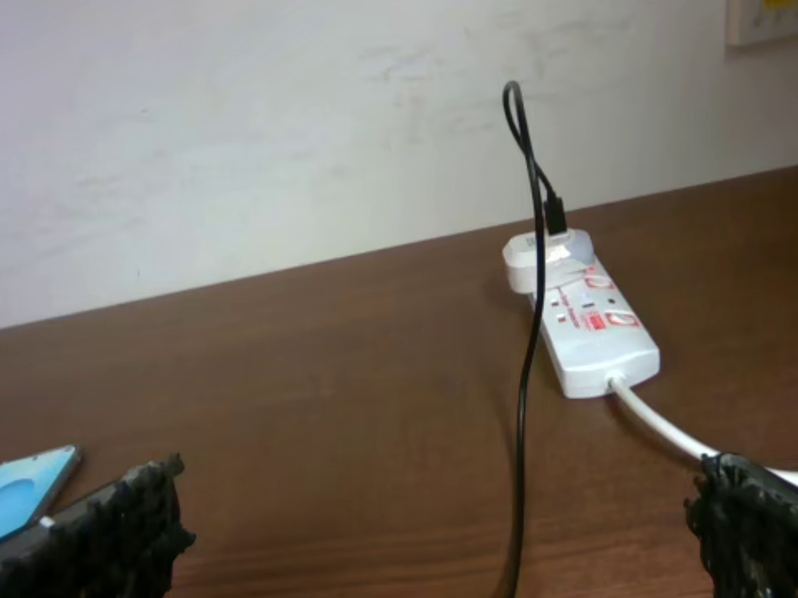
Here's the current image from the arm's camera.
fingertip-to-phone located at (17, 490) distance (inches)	16.6
